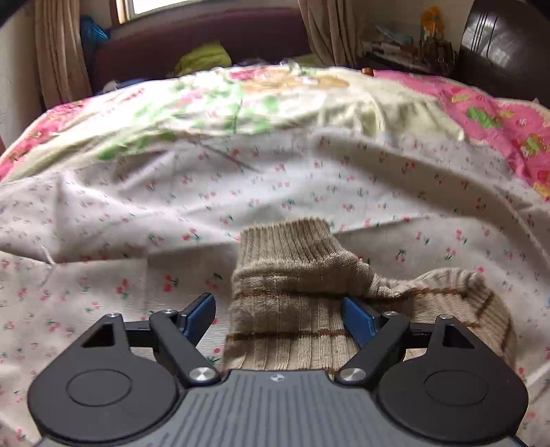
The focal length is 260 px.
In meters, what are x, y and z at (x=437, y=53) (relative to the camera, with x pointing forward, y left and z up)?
(0.779, -0.743, 0.865)

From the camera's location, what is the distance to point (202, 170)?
0.29 metres

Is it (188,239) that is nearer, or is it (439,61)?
(188,239)

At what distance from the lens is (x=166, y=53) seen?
130.0 centimetres

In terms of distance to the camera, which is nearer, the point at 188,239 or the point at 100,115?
the point at 188,239

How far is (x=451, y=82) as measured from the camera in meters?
0.63

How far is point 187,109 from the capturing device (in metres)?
0.42

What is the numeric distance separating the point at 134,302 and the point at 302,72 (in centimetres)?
73.3

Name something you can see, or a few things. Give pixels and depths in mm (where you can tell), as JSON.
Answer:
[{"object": "beige ribbed knit garment", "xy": [292, 292], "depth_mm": 143}, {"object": "cherry-print sheet", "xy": [103, 292], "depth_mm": 174}, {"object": "pink floral quilt", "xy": [498, 113]}, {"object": "dark red sofa", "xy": [206, 38], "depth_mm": 1284}]

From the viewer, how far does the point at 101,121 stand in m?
0.47

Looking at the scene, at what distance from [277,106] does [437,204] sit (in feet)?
1.00

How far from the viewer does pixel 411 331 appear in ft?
0.29

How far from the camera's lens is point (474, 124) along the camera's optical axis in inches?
15.92

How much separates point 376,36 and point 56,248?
1.88 metres

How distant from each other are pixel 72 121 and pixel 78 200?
1.868 ft

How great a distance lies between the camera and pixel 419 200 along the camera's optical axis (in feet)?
0.81

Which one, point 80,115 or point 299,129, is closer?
point 299,129

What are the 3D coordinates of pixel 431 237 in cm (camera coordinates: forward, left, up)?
(20.1, -13.9, 0.2)
